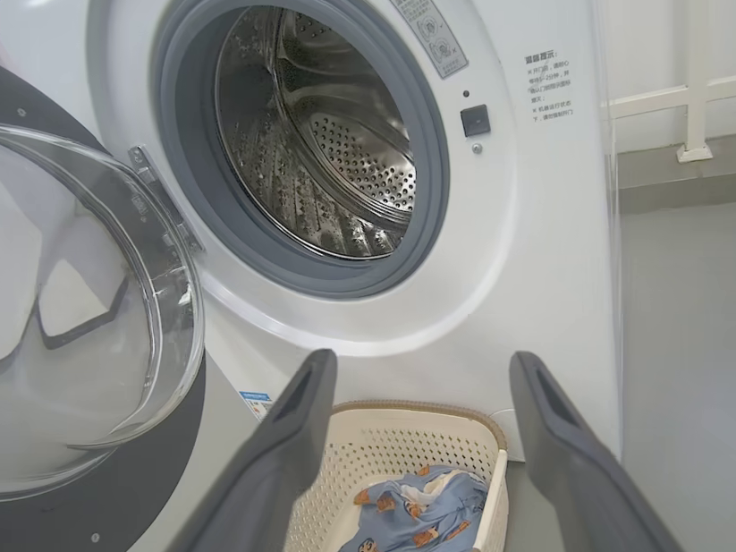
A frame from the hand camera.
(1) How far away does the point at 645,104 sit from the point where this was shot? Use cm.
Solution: 107.6 cm.
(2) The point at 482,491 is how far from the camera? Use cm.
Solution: 51.0 cm.
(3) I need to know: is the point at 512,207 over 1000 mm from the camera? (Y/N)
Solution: N.
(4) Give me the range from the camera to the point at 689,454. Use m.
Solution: 0.516 m.
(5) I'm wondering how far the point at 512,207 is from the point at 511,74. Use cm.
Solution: 11.0 cm.
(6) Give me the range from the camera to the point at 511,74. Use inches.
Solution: 13.2 in.
